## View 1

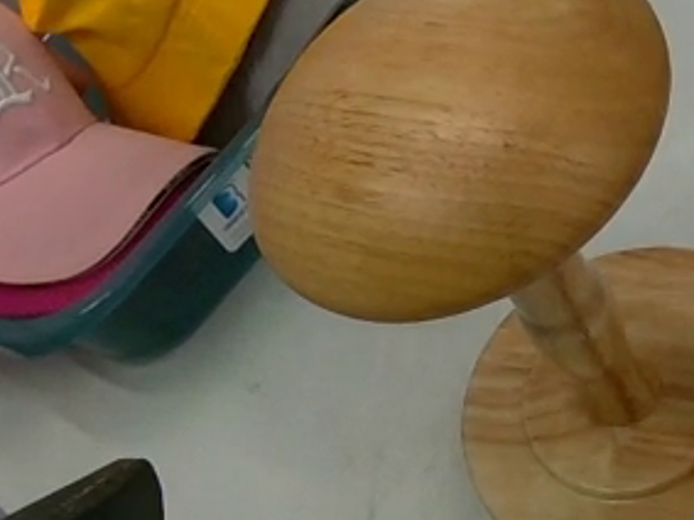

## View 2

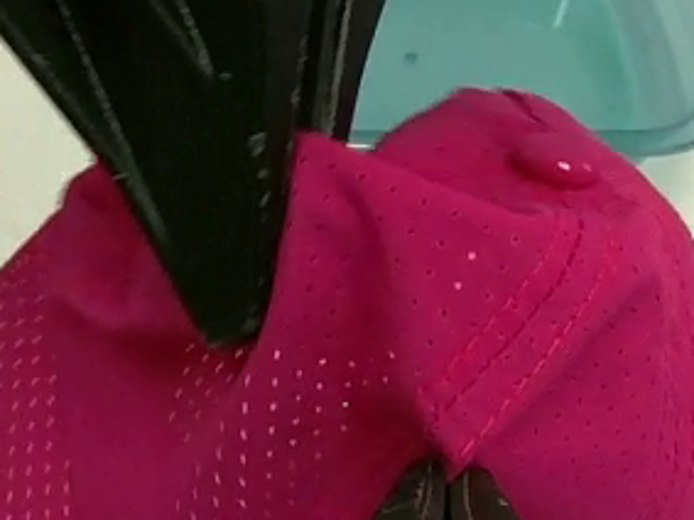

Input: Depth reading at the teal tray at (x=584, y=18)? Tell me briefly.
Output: 66.7cm from the camera.
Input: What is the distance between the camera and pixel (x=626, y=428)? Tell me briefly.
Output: 14.7cm, roughly.
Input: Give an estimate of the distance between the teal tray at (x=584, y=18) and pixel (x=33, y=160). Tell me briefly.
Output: My estimate is 37.0cm.
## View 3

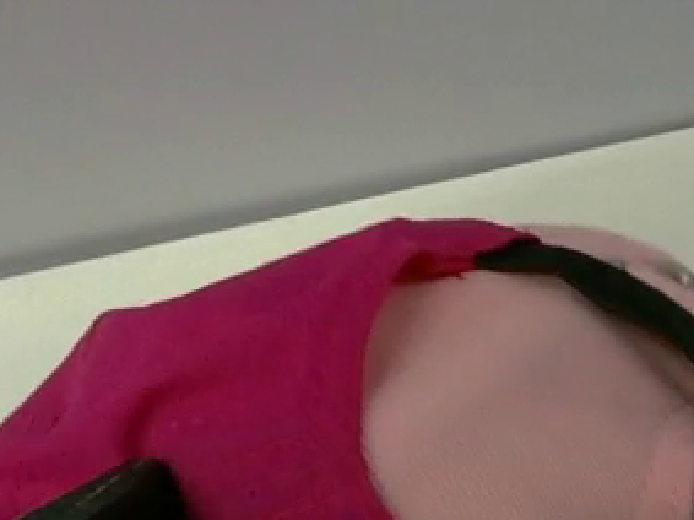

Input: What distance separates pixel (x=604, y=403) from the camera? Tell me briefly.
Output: Approximately 13.3cm.
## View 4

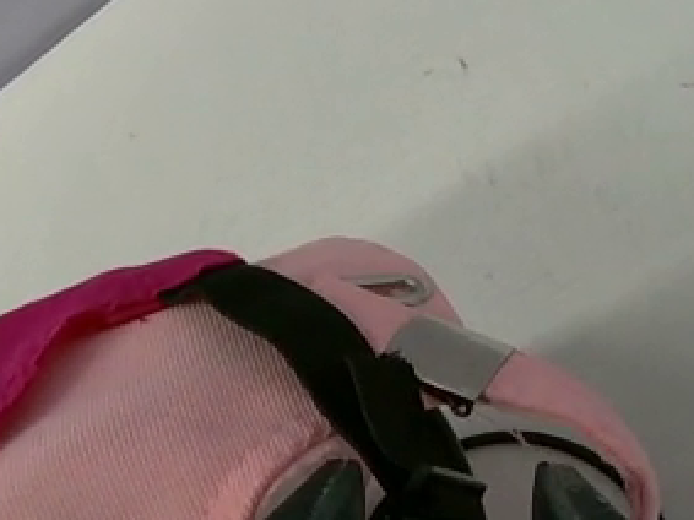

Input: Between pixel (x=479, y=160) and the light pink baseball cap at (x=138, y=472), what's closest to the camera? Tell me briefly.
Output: The light pink baseball cap at (x=138, y=472) sits closer.
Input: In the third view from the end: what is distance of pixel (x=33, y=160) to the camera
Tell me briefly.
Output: It's roughly 57.4cm from the lens.
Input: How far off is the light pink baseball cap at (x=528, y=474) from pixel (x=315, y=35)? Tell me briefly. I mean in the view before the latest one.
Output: roughly 23.3cm
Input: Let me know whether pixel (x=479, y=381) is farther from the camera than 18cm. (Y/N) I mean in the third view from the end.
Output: N.
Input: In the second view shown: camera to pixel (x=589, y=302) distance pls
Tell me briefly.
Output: Somewhere near 13.5cm.
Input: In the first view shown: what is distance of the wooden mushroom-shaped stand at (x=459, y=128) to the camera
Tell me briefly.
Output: The camera is 22.9cm from the wooden mushroom-shaped stand at (x=459, y=128).
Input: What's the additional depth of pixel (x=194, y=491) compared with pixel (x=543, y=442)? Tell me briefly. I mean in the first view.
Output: It's 11.6cm deeper.
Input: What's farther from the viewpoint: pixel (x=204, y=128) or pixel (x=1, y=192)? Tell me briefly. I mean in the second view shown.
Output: Pixel (x=1, y=192) sits farther back.
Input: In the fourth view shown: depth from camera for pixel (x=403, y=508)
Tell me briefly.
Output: That's 14.7cm.
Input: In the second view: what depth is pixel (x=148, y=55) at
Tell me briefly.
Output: 13.5cm.
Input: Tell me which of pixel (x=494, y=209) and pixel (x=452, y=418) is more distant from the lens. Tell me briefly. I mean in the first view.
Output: Pixel (x=452, y=418) is deeper.
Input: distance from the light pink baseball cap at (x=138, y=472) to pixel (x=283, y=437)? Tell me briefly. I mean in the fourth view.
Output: Roughly 2.4cm in a straight line.
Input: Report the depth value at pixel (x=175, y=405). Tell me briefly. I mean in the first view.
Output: Roughly 55.3cm.
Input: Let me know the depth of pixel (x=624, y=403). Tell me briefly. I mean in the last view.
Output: 35.2cm or so.
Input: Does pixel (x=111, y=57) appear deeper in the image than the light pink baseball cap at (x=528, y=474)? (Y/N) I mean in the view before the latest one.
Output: Y.
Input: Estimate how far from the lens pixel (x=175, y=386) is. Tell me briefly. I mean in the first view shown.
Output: 56.2cm, roughly.
